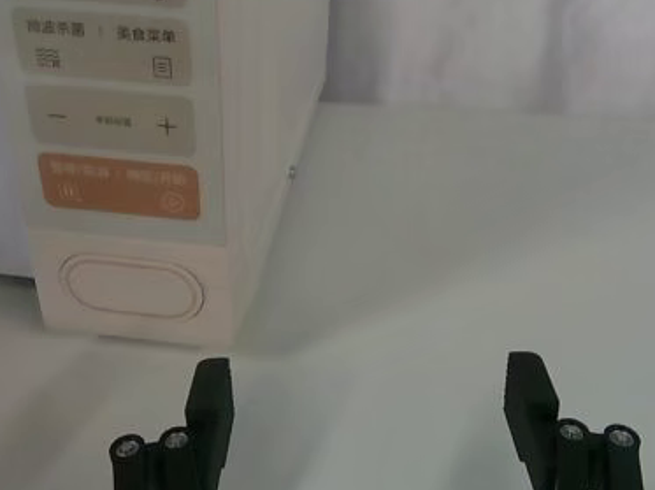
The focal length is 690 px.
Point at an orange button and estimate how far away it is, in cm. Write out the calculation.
Position in the image: (97, 185)
Edge pixels: (40, 179), (200, 194)
Apparent size = √((200 - 40)² + (194 - 179)²) = 161 px
Physical size ≈ 5.8 cm
Depth = focal length · physical size / apparent size = 690 · 5.8 / 161 = 24.9 cm
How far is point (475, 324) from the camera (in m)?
0.322
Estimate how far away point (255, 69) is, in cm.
26.0
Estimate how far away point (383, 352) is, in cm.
30.3
